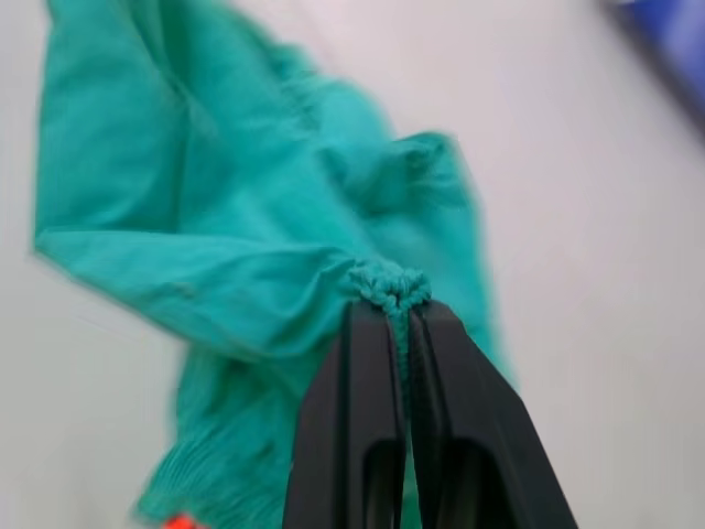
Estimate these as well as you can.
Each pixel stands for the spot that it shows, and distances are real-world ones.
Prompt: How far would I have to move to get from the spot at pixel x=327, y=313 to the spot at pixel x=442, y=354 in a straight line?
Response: 3.8 centimetres

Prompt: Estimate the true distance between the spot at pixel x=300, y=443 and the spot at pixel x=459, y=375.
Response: 2.7 centimetres

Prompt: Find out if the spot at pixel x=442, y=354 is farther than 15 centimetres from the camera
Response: No

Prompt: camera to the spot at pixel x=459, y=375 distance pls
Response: 7.0 centimetres

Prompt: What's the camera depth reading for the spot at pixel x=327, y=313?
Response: 10.5 centimetres

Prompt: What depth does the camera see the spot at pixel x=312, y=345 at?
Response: 10.7 centimetres

